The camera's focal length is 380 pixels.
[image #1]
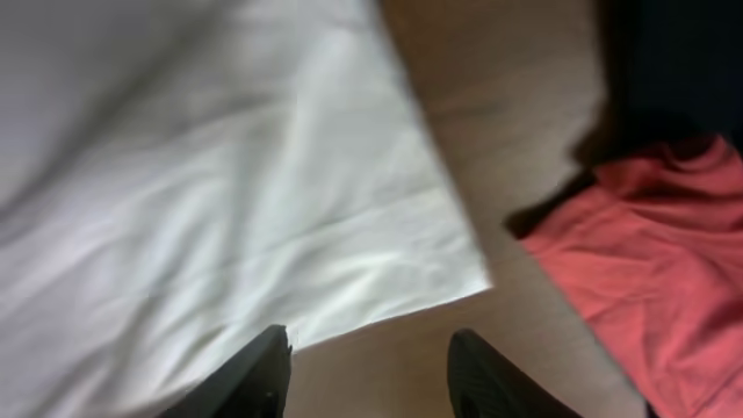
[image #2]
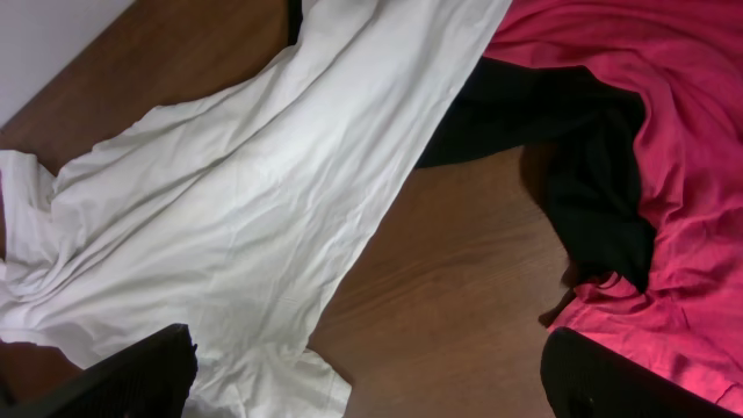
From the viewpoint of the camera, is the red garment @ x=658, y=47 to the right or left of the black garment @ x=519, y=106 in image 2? Right.
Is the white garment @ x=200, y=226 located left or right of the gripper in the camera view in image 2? Left.
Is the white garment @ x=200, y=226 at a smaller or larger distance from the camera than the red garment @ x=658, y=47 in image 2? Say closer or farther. Farther.
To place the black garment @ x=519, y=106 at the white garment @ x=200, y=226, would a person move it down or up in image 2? Down.
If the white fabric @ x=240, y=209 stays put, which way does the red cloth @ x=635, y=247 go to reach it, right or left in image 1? Left.
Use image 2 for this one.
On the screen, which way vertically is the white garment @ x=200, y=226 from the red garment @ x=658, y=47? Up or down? Down.
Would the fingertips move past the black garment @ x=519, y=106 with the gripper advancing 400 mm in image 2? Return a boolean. True
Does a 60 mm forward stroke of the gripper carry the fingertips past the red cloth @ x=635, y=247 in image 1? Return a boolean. False
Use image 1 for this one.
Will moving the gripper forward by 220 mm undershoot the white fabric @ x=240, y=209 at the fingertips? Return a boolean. False
